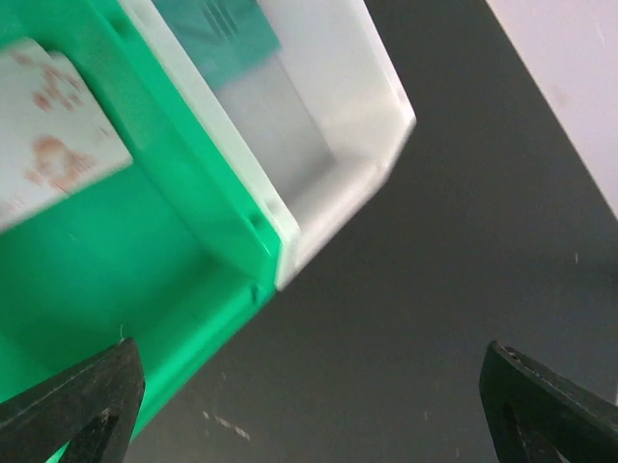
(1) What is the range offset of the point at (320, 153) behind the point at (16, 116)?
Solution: Approximately 0.121 metres
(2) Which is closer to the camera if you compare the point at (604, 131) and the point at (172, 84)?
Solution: The point at (172, 84)
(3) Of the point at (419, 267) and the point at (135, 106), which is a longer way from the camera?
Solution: The point at (419, 267)
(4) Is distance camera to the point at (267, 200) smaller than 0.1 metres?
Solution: No
